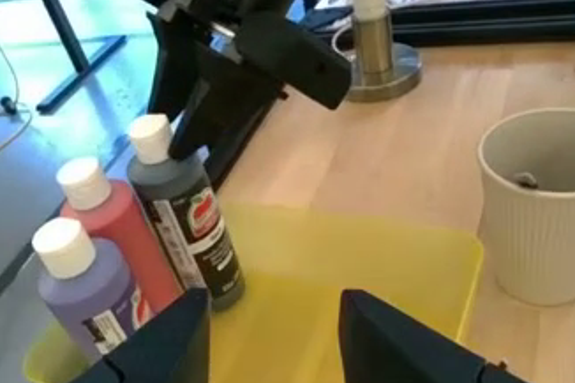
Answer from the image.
Imagine showing someone this image flipped left-to-right; which object would they see farther right, the white cap at pixel (x=64, y=246) or the ribbed pale cup? the white cap
To crop this photo so the ribbed pale cup is cut out but the white cap at pixel (x=64, y=246) stays in, which side should be trimmed: left or right? right
Turn the image upside down: which of the white cap at pixel (x=64, y=246) or the ribbed pale cup would now appear higher? the white cap
